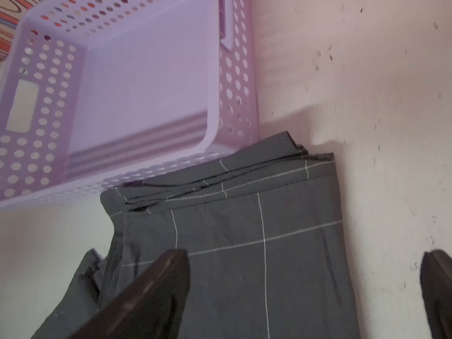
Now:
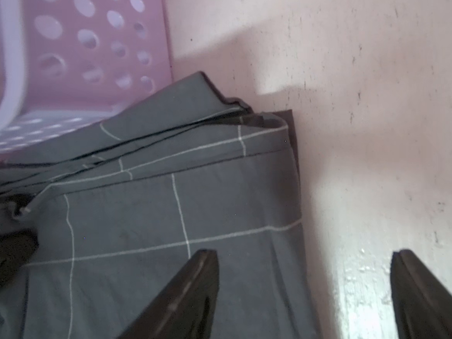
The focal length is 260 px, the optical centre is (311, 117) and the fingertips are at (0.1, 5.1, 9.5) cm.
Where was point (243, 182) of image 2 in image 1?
[307, 196]
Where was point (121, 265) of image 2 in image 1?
[214, 258]
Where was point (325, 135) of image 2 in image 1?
[356, 172]
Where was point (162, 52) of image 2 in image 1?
[254, 119]
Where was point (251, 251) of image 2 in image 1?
[309, 243]
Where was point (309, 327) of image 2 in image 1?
[349, 295]
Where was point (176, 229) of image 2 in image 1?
[257, 231]
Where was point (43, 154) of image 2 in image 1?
[172, 178]
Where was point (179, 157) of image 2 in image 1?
[264, 181]
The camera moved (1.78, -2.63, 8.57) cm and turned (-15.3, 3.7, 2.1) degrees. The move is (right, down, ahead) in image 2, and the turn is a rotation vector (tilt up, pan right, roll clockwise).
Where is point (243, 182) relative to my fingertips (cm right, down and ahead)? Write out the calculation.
In image 1: (307, 196)
Lens distortion: small
Without the rotation = (307, 196) rotated by (15.3, -3.7, -2.1) degrees = (292, 125)
Shift in y = 125 - 182 = -57 px
Pixels from centre = 125 - 117 = 8 px
Depth = (focal length * move down - pixels from centre * move ahead) / shift = (260 * (-2.63) - 8 * 8.57) / (-57) = (-683.8 - 68.56) / (-57) = -752.36 / (-57) = 13.2 cm
Right of the camera: about -3.4 cm
Down from the camera: about 3.1 cm
From the fingertips = (right, down, depth) - fingertips = (-3.4, 3.1, 13.2) - (0.1, 5.1, 9.5) = (-3.5, -2.0, 3.7) cm
Would the fingertips close on that exact spot? no
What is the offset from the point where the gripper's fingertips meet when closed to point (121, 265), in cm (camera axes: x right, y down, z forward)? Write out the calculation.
In image 1: (214, 258)
Lens distortion: small
Without the rotation = (214, 258) rotated by (15.3, -3.7, -2.1) degrees = (209, 183)
Shift in x = 209 - 121 = 88 px
Pixels from centre = 209 - 311 = -102 px
Depth = (focal length * move right - pixels from centre * move ahead) / shift = (260 * 1.78 - (-102) * 8.57) / 88 = (462.8 - (-874.14)) / 88 = 1336.94 / 88 = 15.2 cm
Right of the camera: about -11.1 cm
Down from the camera: about 8.1 cm
From the fingertips = (right, down, depth) - fingertips = (-11.1, 8.1, 15.2) - (0.1, 5.1, 9.5) = (-11.2, 3.0, 5.7) cm
Would the fingertips close on that exact spot? no
